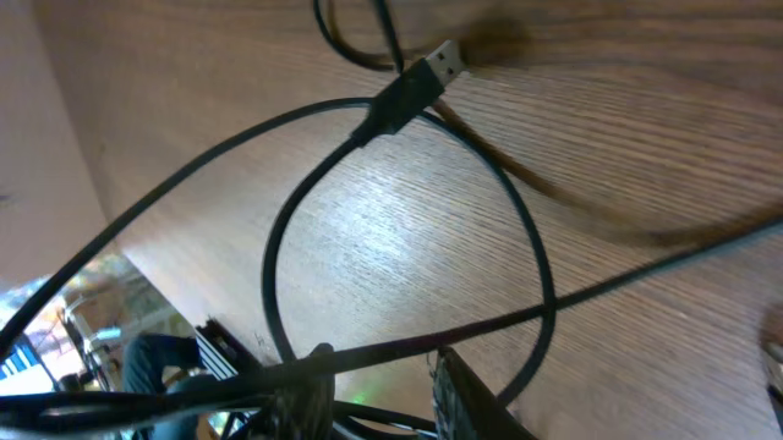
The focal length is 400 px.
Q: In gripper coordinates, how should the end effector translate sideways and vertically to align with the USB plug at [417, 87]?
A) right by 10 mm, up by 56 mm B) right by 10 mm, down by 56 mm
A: A
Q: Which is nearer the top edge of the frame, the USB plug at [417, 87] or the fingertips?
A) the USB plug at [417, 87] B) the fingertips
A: A
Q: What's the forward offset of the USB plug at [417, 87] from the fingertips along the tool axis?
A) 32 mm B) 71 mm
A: B
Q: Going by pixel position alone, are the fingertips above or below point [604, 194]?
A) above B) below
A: B
